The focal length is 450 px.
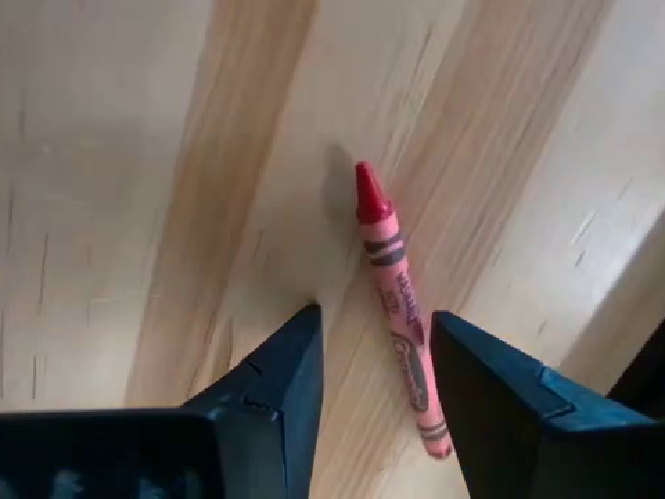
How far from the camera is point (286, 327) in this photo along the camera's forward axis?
0.296ft

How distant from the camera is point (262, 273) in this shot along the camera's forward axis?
105 mm

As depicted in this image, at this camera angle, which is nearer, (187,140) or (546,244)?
(187,140)

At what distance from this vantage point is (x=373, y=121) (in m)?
0.094

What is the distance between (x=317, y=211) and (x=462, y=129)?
0.036 metres

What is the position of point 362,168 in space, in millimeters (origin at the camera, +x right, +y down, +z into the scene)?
(6, -17, 94)

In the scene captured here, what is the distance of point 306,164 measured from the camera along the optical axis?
96mm

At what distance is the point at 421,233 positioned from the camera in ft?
0.351

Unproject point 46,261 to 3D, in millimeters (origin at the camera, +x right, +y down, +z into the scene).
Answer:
(-60, 2, 97)

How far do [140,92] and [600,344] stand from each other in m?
0.139

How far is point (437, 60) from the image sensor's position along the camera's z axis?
0.295 ft

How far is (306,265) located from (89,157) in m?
0.050

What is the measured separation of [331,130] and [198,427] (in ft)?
0.230

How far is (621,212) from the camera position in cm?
11.3

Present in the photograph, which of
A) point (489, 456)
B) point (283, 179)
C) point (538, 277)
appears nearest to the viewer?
point (489, 456)

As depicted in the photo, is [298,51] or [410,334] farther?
[410,334]

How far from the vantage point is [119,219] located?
95 mm
